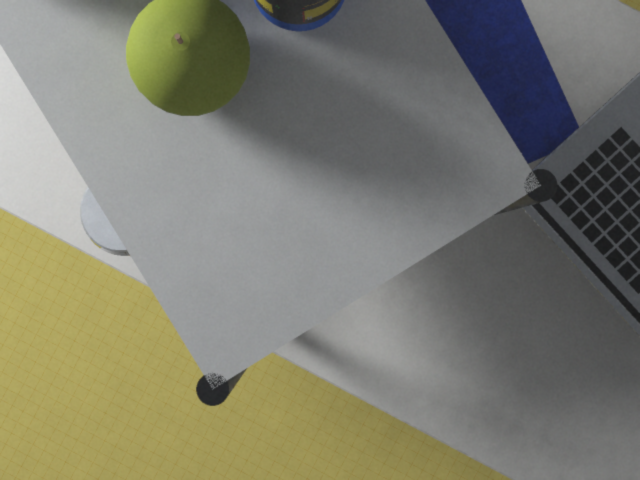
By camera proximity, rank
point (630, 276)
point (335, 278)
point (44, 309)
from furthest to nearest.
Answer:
point (44, 309), point (630, 276), point (335, 278)

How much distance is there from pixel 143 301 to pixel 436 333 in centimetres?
90.7

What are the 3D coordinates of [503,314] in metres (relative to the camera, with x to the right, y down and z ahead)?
(0.204, 0.083, 1.086)

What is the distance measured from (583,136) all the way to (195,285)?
27.35 inches

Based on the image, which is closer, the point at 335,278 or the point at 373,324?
the point at 335,278

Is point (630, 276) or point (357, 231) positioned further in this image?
point (630, 276)

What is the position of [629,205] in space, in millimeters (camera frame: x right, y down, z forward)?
(341, -38, 1076)

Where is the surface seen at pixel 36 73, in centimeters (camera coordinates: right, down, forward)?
(-14.5, -8.5, 50.0)

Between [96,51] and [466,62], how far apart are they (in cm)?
66.2

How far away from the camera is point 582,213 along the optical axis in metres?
1.076

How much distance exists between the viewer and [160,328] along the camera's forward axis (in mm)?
1862

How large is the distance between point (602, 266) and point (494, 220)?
128 mm

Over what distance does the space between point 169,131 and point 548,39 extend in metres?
0.702

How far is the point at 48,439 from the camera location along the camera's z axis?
1.857 metres

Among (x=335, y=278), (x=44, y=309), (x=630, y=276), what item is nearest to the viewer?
(x=335, y=278)

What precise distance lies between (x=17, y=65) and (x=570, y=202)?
0.721 meters

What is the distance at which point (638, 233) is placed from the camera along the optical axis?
1.075m

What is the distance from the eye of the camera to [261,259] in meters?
0.498

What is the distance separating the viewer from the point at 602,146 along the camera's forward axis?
1.077m

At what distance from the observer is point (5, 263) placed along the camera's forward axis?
1.865 m

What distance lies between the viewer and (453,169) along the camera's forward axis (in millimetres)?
499

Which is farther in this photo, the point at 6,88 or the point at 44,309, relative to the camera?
the point at 44,309

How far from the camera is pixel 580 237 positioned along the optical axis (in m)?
1.076
